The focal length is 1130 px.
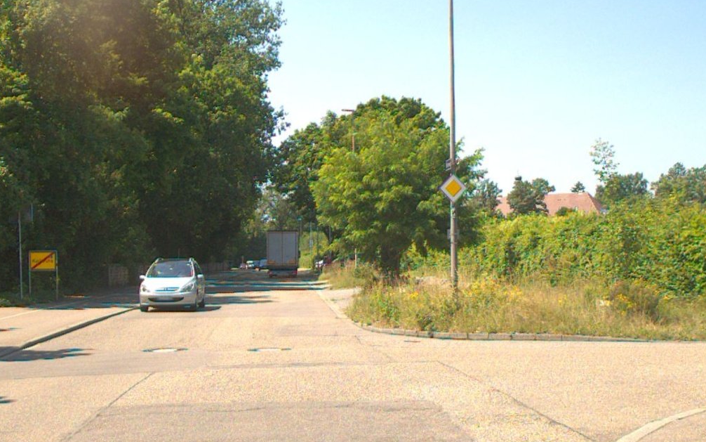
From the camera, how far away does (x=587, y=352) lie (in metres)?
16.8

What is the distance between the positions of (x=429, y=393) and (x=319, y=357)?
5706 mm

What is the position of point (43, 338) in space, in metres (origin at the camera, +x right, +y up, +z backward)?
(-6.38, -2.30, -23.02)

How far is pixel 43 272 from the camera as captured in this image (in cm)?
4590

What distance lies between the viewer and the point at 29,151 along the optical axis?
133 feet

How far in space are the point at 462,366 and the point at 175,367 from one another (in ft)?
13.6

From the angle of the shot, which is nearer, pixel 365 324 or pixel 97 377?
pixel 97 377

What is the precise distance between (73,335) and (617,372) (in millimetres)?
14518

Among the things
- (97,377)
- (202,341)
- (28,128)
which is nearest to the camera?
(97,377)

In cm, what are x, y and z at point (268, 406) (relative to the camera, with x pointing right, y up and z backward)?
(-84, -175, -1115)

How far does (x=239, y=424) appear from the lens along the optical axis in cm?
1013

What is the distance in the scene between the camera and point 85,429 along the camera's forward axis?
10.1 m

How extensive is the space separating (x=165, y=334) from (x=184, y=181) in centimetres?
4614

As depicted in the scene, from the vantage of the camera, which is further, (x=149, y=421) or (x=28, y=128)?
(x=28, y=128)

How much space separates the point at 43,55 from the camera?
42630 mm

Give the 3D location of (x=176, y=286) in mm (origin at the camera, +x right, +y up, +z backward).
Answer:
(-5380, -1901, -34309)

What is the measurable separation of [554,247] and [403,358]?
64.6 feet

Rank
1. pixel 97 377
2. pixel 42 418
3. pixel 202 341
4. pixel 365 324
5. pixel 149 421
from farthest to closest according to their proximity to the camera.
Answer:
pixel 365 324
pixel 202 341
pixel 97 377
pixel 42 418
pixel 149 421

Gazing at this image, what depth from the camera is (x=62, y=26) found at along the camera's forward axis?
4139cm

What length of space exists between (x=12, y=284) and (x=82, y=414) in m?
35.3

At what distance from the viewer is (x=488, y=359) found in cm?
1613

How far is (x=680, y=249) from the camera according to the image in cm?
2498

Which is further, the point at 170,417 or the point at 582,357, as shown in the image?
the point at 582,357
